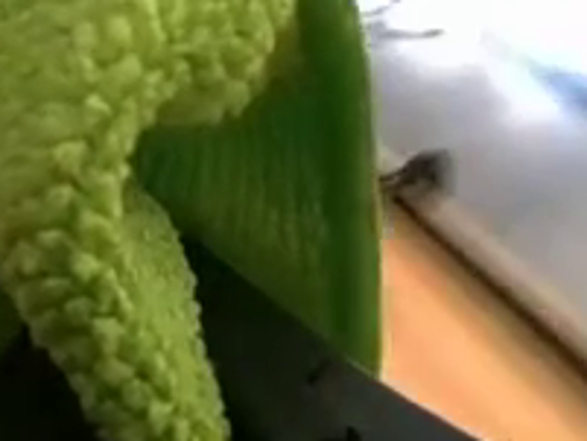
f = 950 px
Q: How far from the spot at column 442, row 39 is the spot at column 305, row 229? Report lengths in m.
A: I get 2.821 metres.
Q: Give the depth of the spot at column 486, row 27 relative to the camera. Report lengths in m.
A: About 2.902 metres from the camera.
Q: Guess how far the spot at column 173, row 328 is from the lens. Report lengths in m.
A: 0.078 metres or so.
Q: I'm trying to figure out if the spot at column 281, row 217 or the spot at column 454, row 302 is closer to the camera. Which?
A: The spot at column 281, row 217, it seems.
